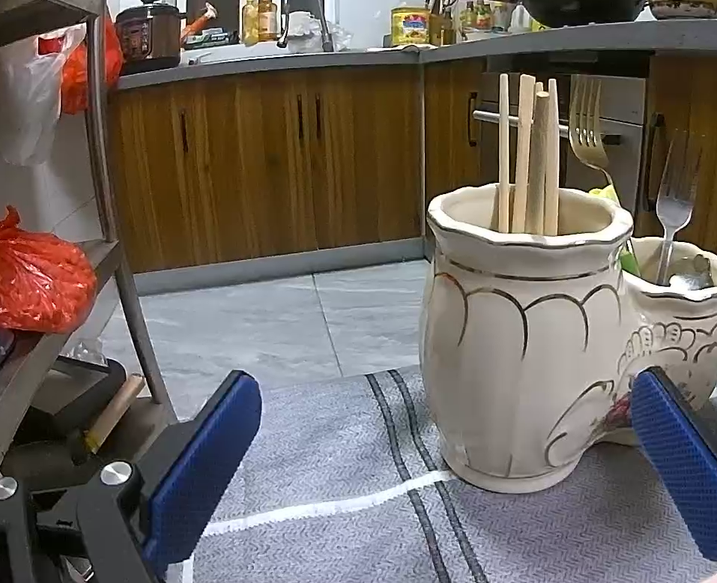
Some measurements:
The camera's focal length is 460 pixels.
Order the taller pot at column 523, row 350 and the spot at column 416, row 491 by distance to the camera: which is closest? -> the taller pot at column 523, row 350
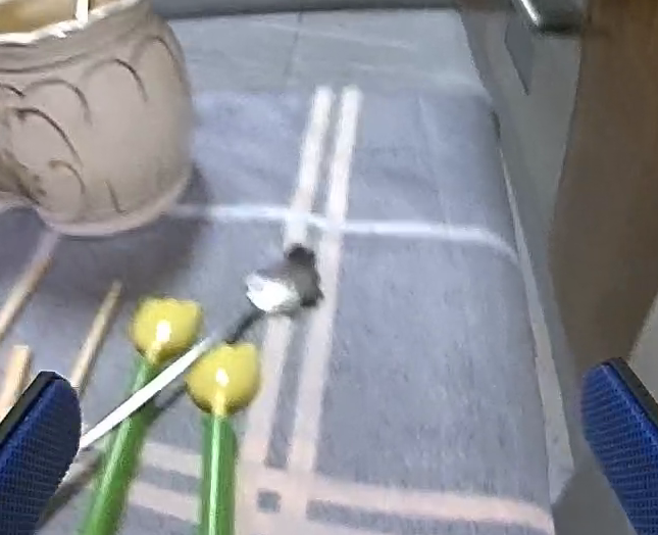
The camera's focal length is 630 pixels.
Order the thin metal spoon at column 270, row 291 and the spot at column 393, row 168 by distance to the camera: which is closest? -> the thin metal spoon at column 270, row 291
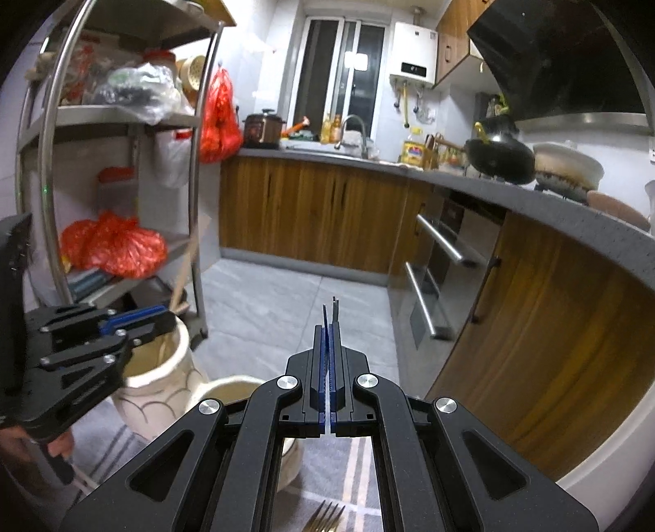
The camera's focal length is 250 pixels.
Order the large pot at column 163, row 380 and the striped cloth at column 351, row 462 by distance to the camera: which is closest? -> the large pot
